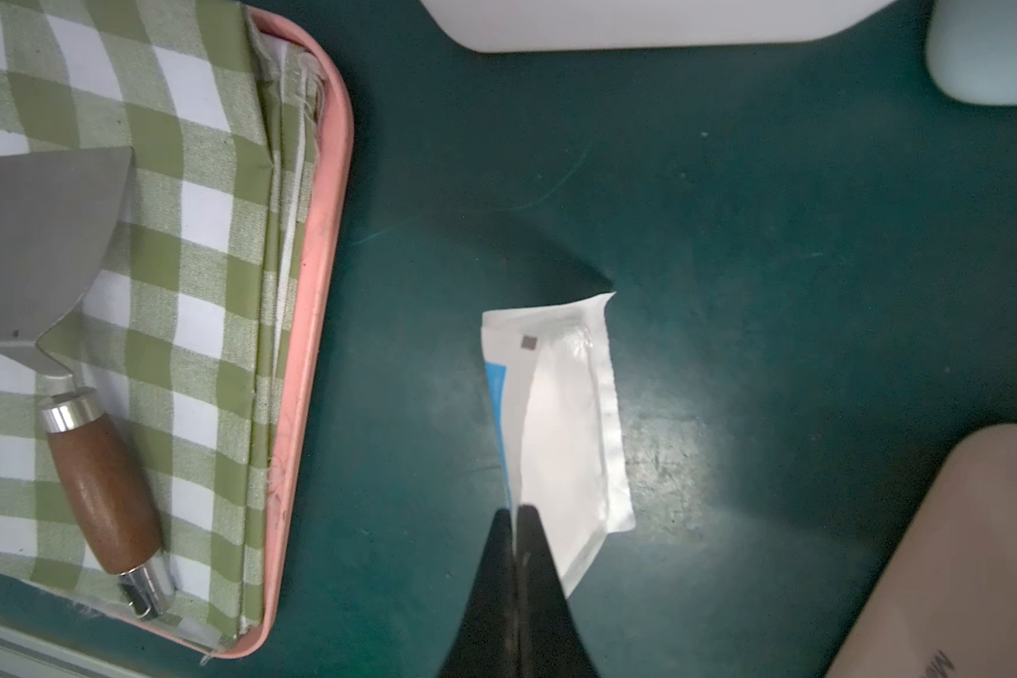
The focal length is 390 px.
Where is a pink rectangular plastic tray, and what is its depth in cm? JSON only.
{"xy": [334, 135], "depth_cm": 15.4}
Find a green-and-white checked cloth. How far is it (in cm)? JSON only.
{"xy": [96, 59], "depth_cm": 15.3}
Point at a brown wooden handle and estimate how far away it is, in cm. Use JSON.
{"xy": [96, 464], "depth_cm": 18.4}
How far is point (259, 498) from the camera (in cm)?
19.9
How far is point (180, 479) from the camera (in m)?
0.205
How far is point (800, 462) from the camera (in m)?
0.169
